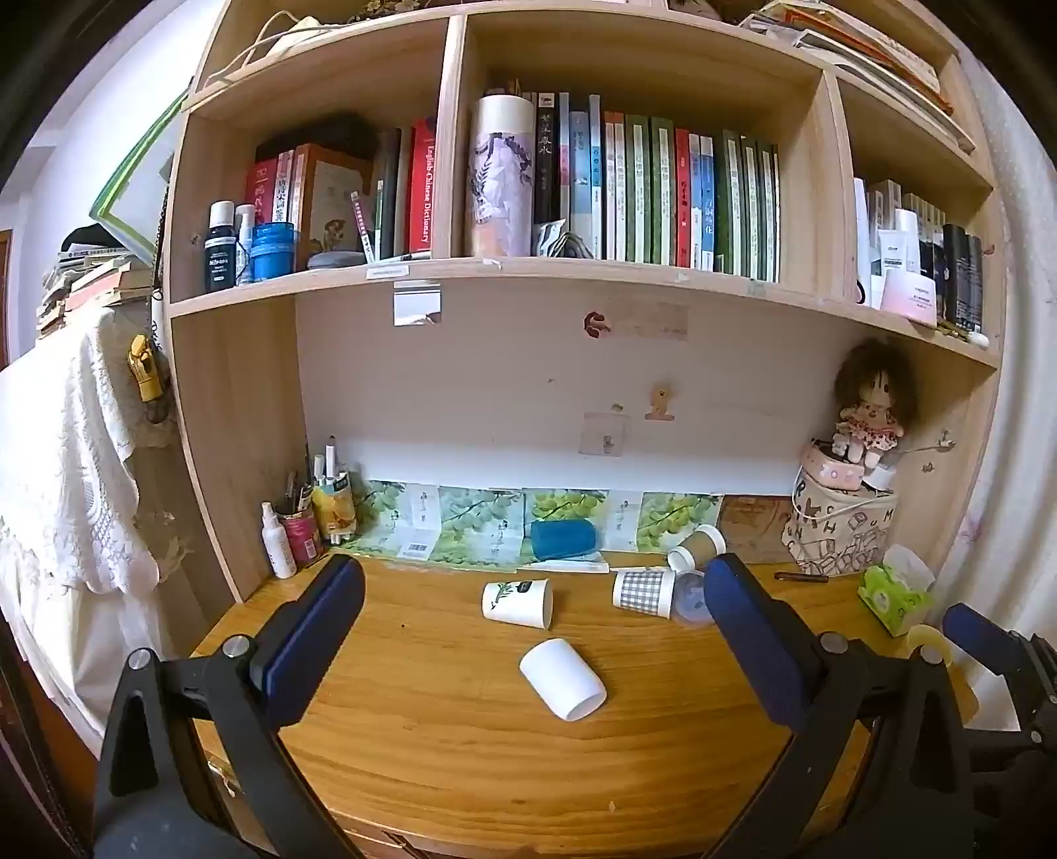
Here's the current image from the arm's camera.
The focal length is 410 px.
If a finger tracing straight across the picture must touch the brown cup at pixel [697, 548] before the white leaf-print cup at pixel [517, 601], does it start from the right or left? right
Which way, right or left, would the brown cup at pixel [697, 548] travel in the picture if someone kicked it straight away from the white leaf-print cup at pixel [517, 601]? right
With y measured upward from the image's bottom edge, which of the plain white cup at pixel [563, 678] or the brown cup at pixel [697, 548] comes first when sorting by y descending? the brown cup
